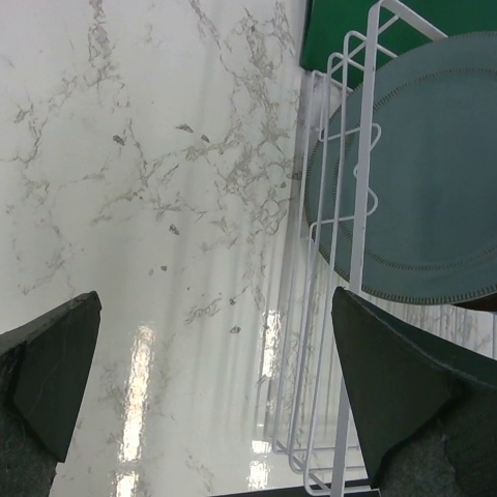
What direction should the gripper shift laterally to get closer to the rack at (312, 382)? -> right
To get to the rack at (312, 382), must the grey-green plate at (459, 106) move right or left in the picture? -> left
To get the grey-green plate at (459, 106) onto the rack at (312, 382), is the required image direction down or up? -> down
